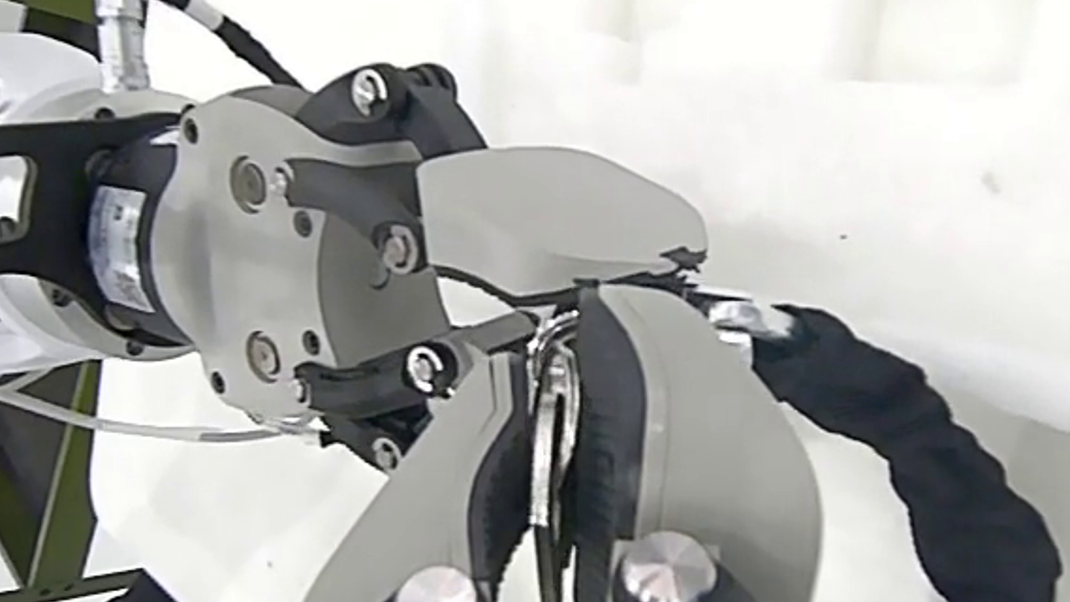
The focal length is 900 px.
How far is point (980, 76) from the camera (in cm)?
22.2
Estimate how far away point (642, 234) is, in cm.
15.2
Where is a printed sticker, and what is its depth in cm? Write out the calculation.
Location: (115, 226)
Edges: (114, 186), (124, 308)
Apparent span = √((124 − 114)² + (308 − 186)²) = 122 px
Actual span ≈ 2.9 cm
Depth = focal length × actual span / apparent span = 900 × 2.9 / 122 = 21.4 cm
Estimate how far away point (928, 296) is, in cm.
22.4
